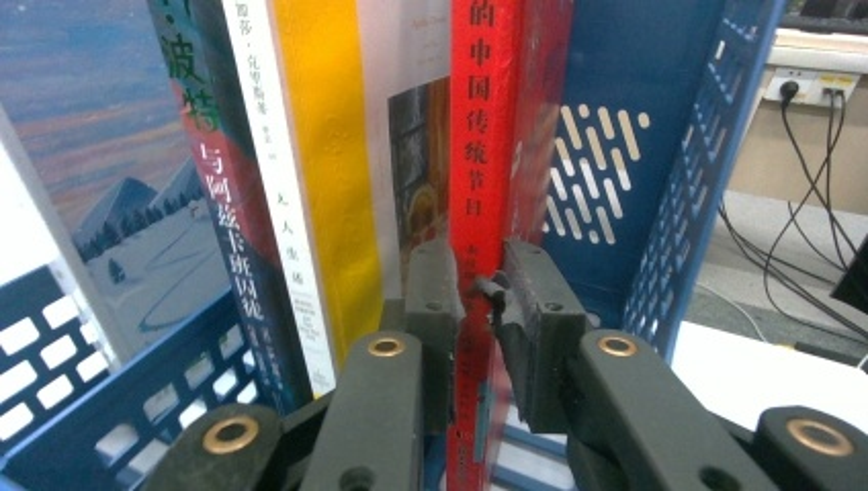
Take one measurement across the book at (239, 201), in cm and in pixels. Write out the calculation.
Physical span: about 1.9 cm
Edge pixels: (211, 209), (265, 194)
Span in pixels = sqrt((265 - 211)^2 + (209 - 194)^2) = 56 px
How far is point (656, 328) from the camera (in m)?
0.18
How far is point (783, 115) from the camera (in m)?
1.11
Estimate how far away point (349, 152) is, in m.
0.16
